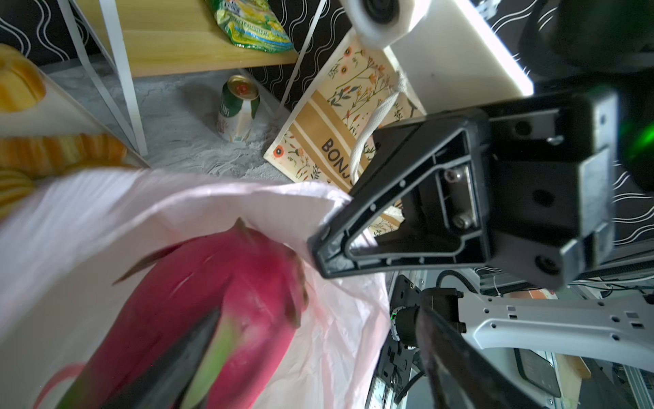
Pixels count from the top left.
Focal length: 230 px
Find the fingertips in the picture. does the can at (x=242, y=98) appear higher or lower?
higher
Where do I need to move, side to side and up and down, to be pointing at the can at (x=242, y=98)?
5.1 in left, 1.8 in up
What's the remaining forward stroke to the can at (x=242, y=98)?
14.0 in
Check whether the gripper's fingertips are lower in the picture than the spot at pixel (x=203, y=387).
no
